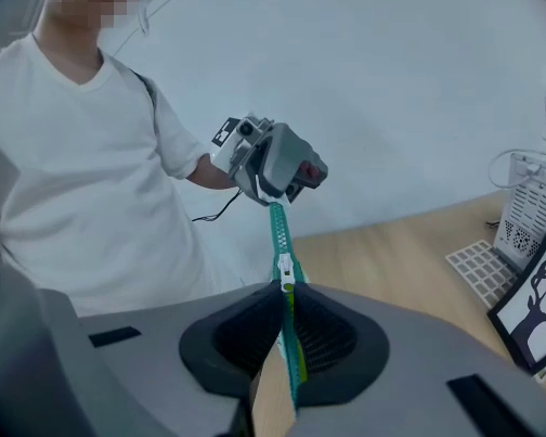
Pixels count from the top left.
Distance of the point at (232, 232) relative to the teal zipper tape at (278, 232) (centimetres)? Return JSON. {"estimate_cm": 78.1}
